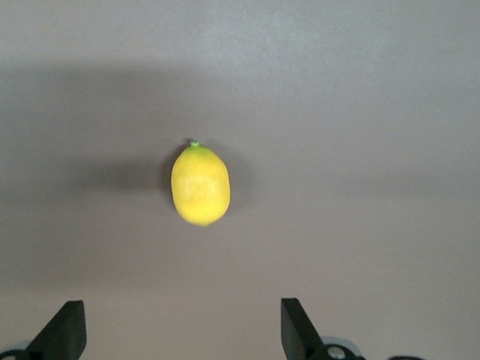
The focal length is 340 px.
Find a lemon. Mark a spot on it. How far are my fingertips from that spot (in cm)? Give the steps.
Where the fingertips would meet: pixel (183, 303), depth ≈ 16.4 cm
Lemon: pixel (200, 186), depth ≈ 32.9 cm
Forward = object depth - fingertip depth = 32.9 - 16.4 = 16.5 cm
Right of the fingertips ≈ 0.6 cm
Down from the fingertips ≈ -5.5 cm
Straight-line distance = √(forward² + right² + down²) = √(16.5² + 0.6² + (-5.5)²) = 17.4 cm
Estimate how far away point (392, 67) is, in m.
0.346
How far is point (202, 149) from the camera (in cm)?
34.6
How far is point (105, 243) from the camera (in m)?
0.399
